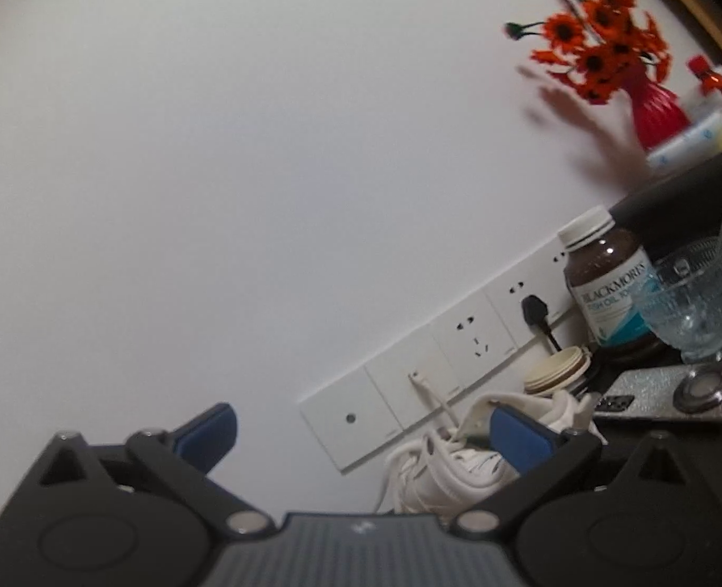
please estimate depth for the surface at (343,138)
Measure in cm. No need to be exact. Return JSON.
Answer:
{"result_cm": 51}
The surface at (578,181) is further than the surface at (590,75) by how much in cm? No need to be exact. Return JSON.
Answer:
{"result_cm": 9}
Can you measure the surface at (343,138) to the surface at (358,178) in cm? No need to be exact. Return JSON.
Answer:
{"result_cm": 7}
